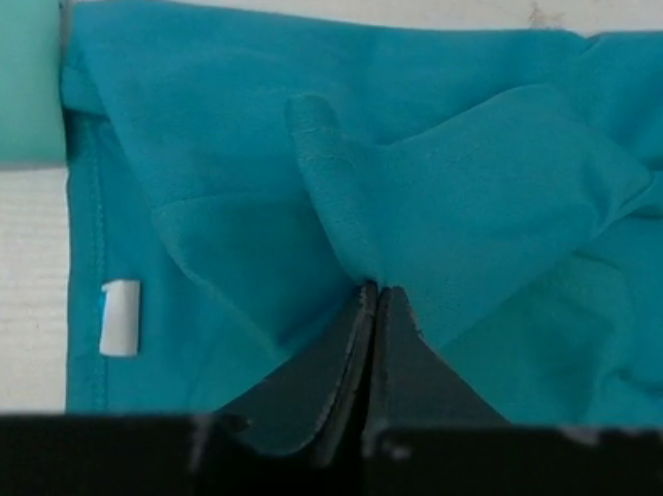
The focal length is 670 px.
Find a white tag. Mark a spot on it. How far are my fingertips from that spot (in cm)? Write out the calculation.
Where the fingertips would meet: pixel (384, 298), depth ≈ 14.9 cm
White tag: pixel (118, 339), depth ≈ 22.3 cm
Forward = object depth - fingertip depth = 22.3 - 14.9 = 7.4 cm
Right of the fingertips ≈ -9.2 cm
Down from the fingertips ≈ 2.3 cm
Distance = √(forward² + right² + down²) = √(7.4² + (-9.2)² + 2.3²) = 12.0 cm
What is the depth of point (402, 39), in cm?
24.9
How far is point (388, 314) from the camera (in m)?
0.12
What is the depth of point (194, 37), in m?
0.23
